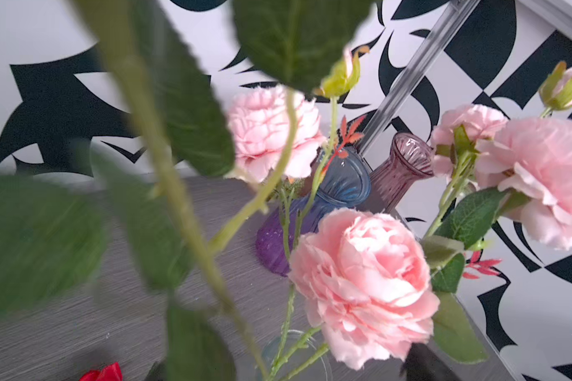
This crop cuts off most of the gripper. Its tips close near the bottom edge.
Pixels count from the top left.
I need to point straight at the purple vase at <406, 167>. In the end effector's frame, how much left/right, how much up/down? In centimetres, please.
19.0 cm right and 8.0 cm down.
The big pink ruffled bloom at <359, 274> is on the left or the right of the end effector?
Right.
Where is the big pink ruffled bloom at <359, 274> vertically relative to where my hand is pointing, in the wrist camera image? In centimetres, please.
0.2 cm up.
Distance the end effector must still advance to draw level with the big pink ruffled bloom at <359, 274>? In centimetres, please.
4.0 cm.
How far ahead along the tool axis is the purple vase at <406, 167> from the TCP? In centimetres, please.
39.0 cm.
